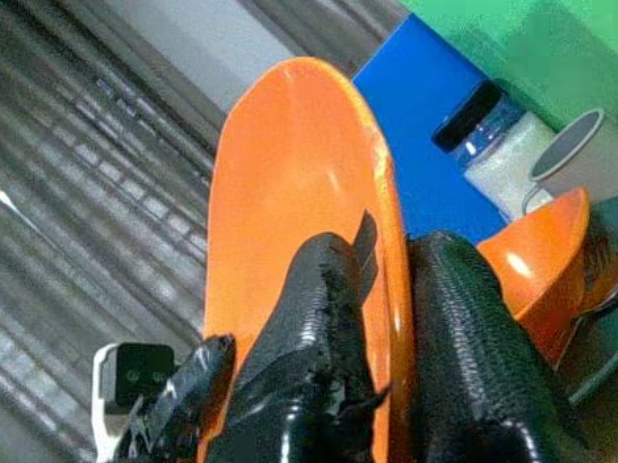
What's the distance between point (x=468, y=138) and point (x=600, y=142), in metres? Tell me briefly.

Around 0.189 m, point to point.

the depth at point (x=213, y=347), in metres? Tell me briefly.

About 0.266 m.

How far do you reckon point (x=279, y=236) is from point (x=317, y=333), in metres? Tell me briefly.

That's roughly 0.139 m.

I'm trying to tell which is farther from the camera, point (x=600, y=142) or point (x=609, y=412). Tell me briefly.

Point (x=600, y=142), I'd say.

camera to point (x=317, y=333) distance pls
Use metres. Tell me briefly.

Looks like 0.067 m.

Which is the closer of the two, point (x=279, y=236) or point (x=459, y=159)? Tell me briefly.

Pretty sure it's point (x=279, y=236).

